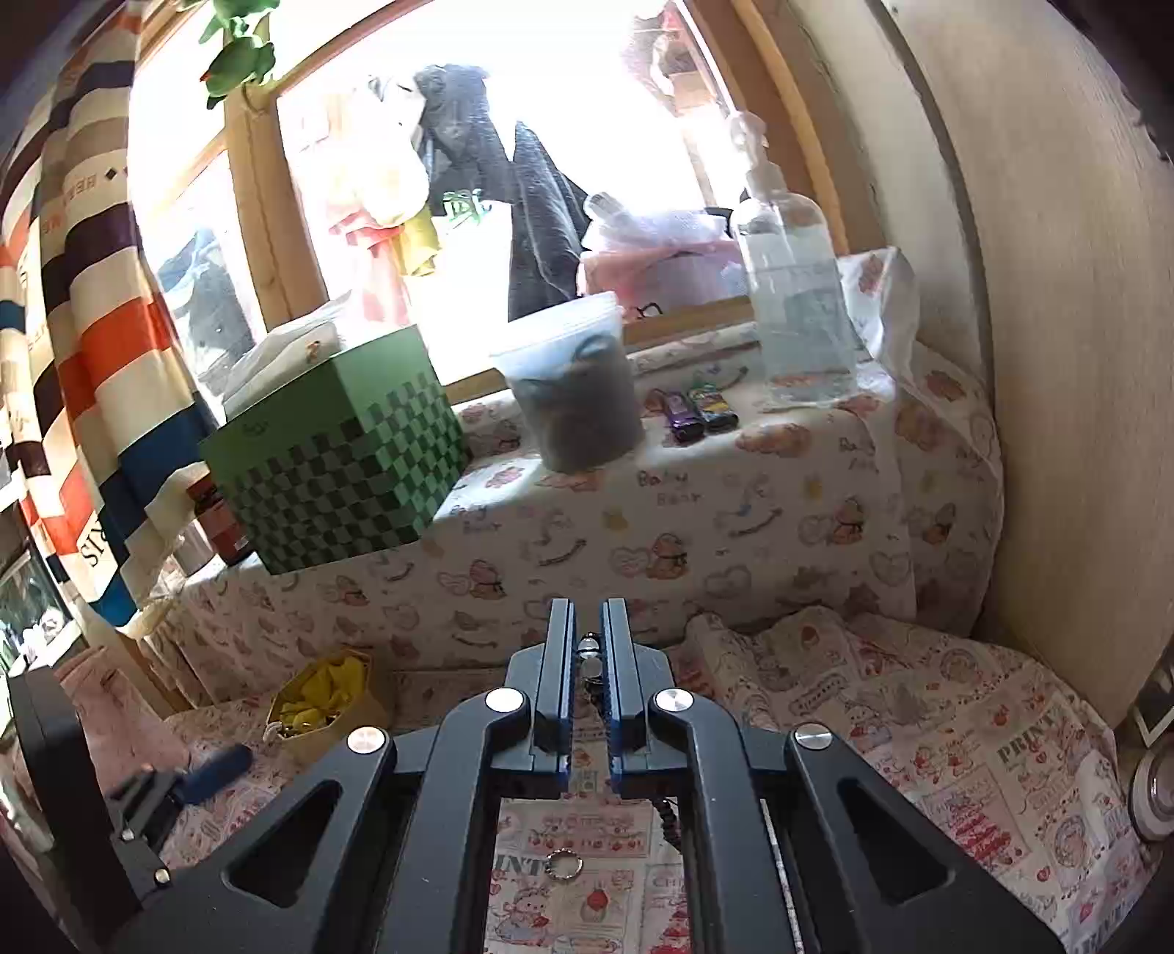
Operator: gripper aperture needed for the plastic tub? (Unit: centimeters)
Robot: ~7.7 cm
Operator: The green checkered box is how far from the camera? (Unit: centimeters)
Robot: ~26.1 cm
